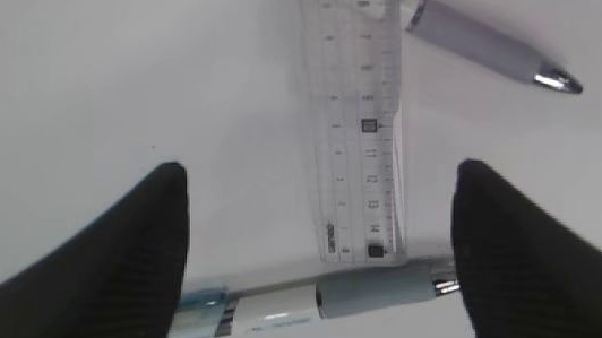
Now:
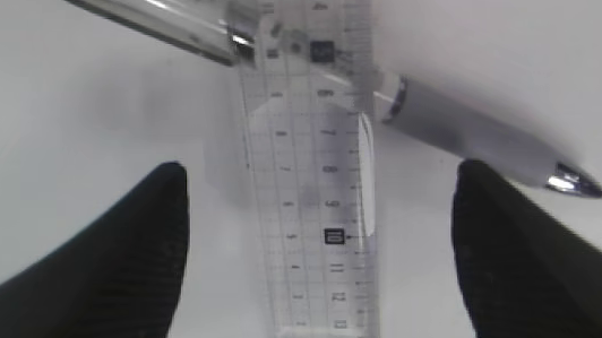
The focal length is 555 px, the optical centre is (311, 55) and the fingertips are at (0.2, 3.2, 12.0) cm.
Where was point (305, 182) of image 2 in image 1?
[347, 78]
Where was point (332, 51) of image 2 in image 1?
out of view
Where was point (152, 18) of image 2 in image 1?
out of view
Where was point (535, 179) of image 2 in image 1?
[525, 77]
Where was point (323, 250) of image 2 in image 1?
[360, 138]
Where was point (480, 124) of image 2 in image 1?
[483, 34]
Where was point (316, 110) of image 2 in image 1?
[356, 18]
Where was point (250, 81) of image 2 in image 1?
out of view
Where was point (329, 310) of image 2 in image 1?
[364, 191]
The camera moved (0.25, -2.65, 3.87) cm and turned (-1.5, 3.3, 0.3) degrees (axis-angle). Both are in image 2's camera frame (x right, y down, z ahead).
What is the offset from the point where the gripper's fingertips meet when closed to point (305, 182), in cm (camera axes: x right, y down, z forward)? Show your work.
Same point in image 1: (347, 78)
Lens distortion: small
With the camera's turn undone = (347, 78) rotated by (1.5, -3.3, -0.3) degrees = (315, 63)
Shift in y = 63 - 182 = -119 px
Pixels from centre = 63 - 55 = 8 px
Depth = (focal length × move down - pixels from centre × move ahead) / shift = (555 × (-2.65) - 8 × 3.87) / (-119) = (-1470.75 - 30.96) / (-119) = -1501.71 / (-119) = 12.6 cm
Right of the camera = (x - centre x) × depth / focal length = (305 - 311) × 12.6 / 555 = -0.1 cm
Down from the camera = (y - centre y) × depth / focal length = (182 - 55) × 12.6 / 555 = 2.9 cm
Offset = (right, down, depth) - fingertips = (-0.1, 2.9, 12.6) - (0.2, 3.2, 12.0) = (-0.3, -0.3, 0.6) cm
If I closed now, would that point be between the fingertips? maybe
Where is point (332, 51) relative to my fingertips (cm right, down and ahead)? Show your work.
Same point in image 1: out of view, so can't triangulate
Depth by eye ≈ 11.2 cm
Right of the camera = (x - centre x) × depth / focal length = (332 - 311) × 11.2 / 555 = 0.4 cm
Down from the camera = (y - centre y) × depth / focal length = (51 - 55) × 11.2 / 555 = -0.1 cm
Offset = (right, down, depth) - fingertips = (0.4, -0.1, 11.2) - (0.2, 3.2, 12.0) = (0.2, -3.3, -0.8) cm
If I closed now, would that point be between the fingertips? no
